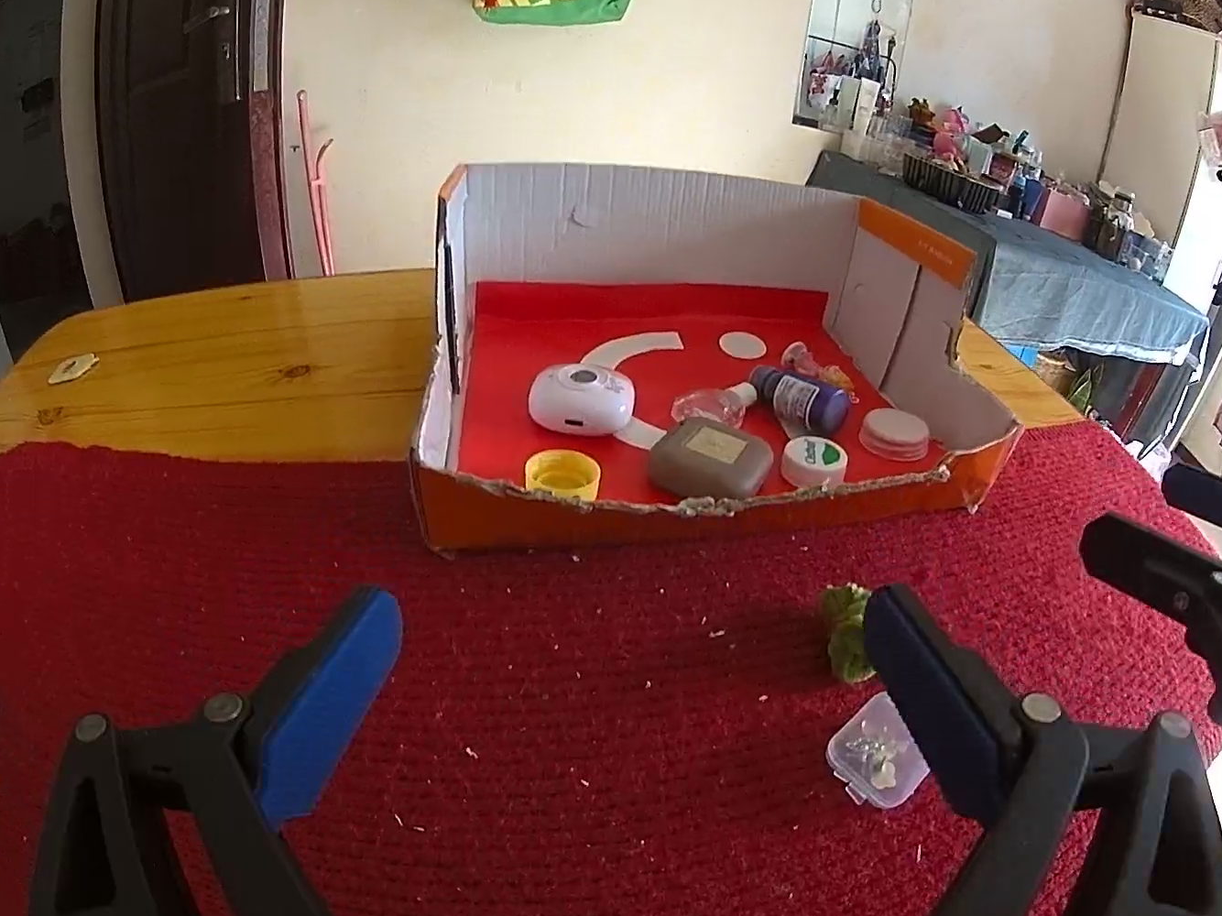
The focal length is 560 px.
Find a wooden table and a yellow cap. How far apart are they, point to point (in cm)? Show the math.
Wooden table: pixel (245, 361), depth ≈ 30.8 cm
Yellow cap: pixel (563, 475), depth ≈ 23.0 cm
Gap across the image ≈ 23.6 cm
Depth gap = 30.8 - 23.0 = 7.8 cm
Straight-line distance = sqrt(gap across the image^2 + depth gap^2) = sqrt(23.6^2 + 7.8^2) = 24.9 cm
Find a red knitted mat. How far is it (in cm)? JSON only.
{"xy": [539, 672], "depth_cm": 17.0}
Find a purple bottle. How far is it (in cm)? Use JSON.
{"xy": [800, 399], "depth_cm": 27.7}
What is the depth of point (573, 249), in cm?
34.5
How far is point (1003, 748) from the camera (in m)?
0.055
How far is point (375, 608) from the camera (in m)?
0.095
